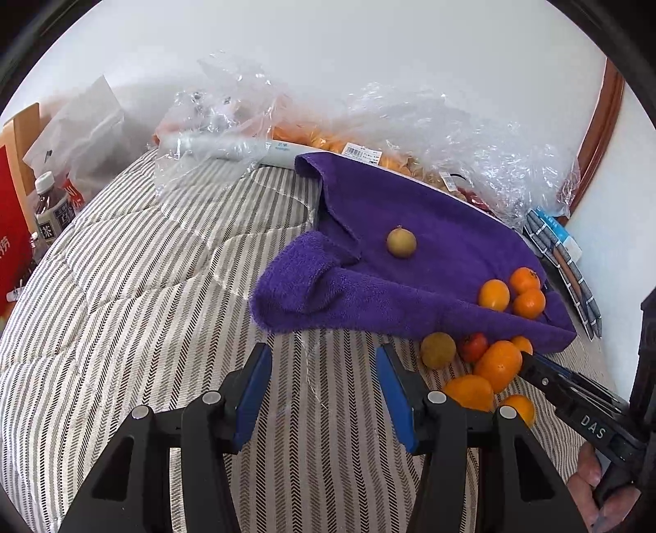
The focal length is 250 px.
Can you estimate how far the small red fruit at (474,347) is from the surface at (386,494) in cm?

Approx. 11.7 cm

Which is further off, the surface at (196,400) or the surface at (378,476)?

The surface at (378,476)

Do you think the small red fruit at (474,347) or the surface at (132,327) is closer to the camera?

The surface at (132,327)

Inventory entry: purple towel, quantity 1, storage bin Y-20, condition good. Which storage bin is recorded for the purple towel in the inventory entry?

The purple towel is recorded in storage bin Y-20.

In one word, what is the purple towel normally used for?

Drying

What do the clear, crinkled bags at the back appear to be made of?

They appear to be made of thin, transparent plastic.

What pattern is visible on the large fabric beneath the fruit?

Dark and light stripes

